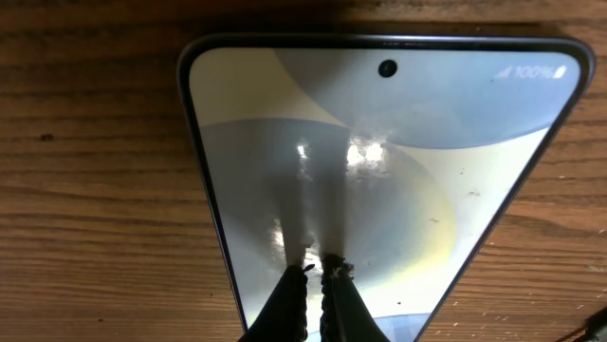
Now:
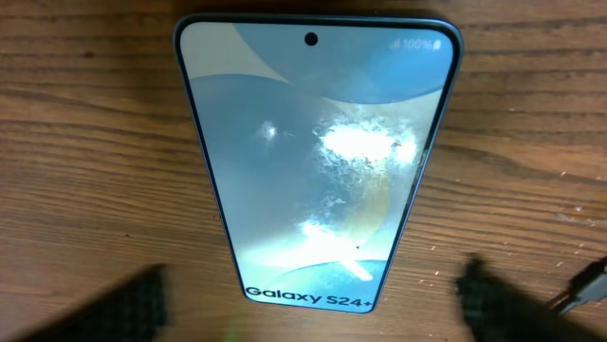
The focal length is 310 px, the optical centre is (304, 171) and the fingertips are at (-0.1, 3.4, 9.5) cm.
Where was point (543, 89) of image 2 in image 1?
[599, 157]
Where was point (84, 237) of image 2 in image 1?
[43, 326]
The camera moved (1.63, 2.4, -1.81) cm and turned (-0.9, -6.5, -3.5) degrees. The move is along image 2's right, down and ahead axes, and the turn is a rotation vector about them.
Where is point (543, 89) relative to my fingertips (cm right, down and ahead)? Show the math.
Match in image 1: (599, 157)
Lens distortion: small
Without the rotation = (599, 157) rotated by (0.9, 6.5, 3.5) degrees = (675, 172)
Shift in x = 675 - 543 = 132 px
Pixels from centre = 675 - 304 = 371 px
Depth = (focal length · move right - pixels from centre · move ahead) / shift = (310 · 1.63 - 371 · (-1.81)) / 132 = (505.3 - (-671.51)) / 132 = 1176.81 / 132 = 8.9 cm
Right of the camera = (x - centre x) · depth / focal length = (543 - 304) · 8.9 / 310 = 6.9 cm
Down from the camera = (y - centre y) · depth / focal length = (89 - 171) · 8.9 / 310 = -2.4 cm
Offset = (right, down, depth) - fingertips = (6.9, -2.4, 8.9) - (-0.1, 3.4, 9.5) = (7.0, -5.8, -0.6) cm
Would closing now pinch that exact spot? no
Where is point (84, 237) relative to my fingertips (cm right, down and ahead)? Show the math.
Match in image 1: (43, 326)
Lens distortion: small
Without the rotation = (43, 326) rotated by (0.9, 6.5, 3.5) degrees = (92, 294)
Shift in y = 294 - 237 = 57 px
Pixels from centre = 294 - 171 = 123 px
Depth = (focal length · move down - pixels from centre · move ahead) / shift = (310 · 2.4 - 123 · (-1.81)) / 57 = (744 - (-222.63)) / 57 = 966.63 / 57 = 17.0 cm
Right of the camera = (x - centre x) · depth / focal length = (84 - 304) · 17.0 / 310 = -12.1 cm
Down from the camera = (y - centre y) · depth / focal length = (237 - 171) · 17.0 / 310 = 3.6 cm
Offset = (right, down, depth) - fingertips = (-12.1, 3.6, 17.0) - (-0.1, 3.4, 9.5) = (-12.0, 0.2, 7.5) cm
Would closing now pinch that exact spot? no
